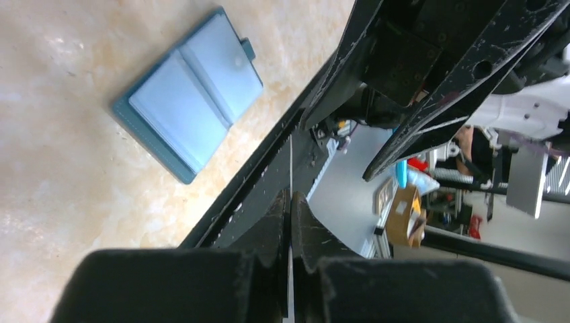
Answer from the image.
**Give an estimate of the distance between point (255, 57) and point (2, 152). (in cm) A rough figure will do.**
Roughly 26 cm.

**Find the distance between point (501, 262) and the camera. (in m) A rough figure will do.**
Roughly 3.62 m.

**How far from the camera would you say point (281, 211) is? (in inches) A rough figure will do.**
Roughly 4 in.

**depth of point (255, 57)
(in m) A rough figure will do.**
Roughly 0.36 m.

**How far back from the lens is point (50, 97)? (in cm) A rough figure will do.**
Roughly 20 cm.

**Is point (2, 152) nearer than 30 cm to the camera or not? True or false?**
True.

